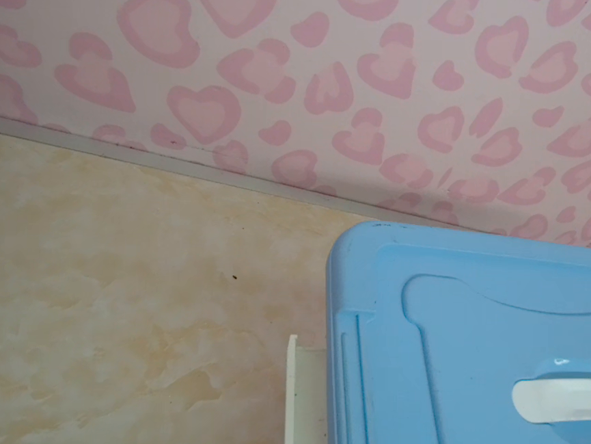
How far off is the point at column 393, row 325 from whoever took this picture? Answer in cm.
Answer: 27.7 cm.
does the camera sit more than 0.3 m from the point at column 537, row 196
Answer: Yep.
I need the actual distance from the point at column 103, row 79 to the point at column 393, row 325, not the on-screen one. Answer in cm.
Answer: 38.0 cm.
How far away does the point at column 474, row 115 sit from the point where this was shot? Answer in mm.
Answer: 517 mm.
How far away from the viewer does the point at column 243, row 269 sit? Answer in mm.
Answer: 484 mm.
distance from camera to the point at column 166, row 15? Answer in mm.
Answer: 449 mm.
